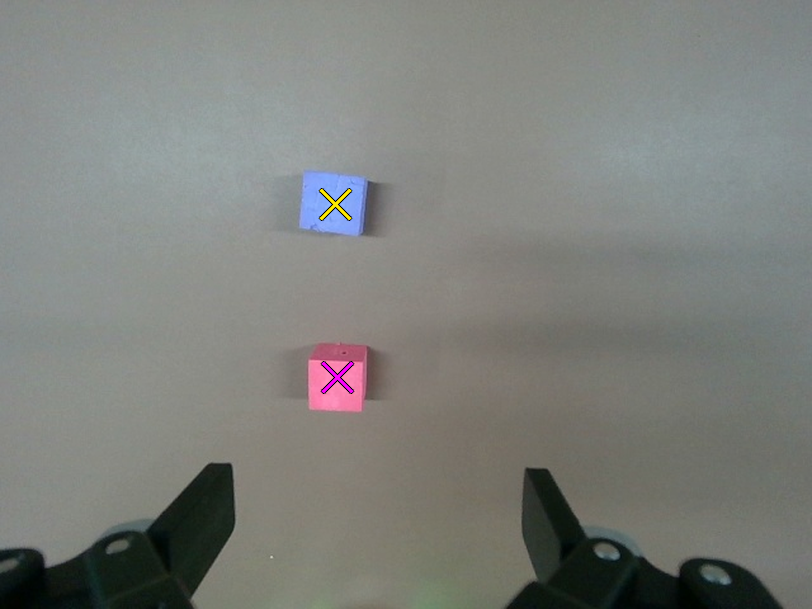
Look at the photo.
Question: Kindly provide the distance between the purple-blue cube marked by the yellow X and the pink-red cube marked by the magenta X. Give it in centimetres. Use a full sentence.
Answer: From the purple-blue cube marked by the yellow X to the pink-red cube marked by the magenta X it is 18.5 cm.

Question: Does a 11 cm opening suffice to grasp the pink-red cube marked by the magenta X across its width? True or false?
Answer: True.

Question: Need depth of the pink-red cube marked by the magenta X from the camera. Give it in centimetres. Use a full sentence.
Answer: From the lens, the pink-red cube marked by the magenta X is about 53.9 cm away.

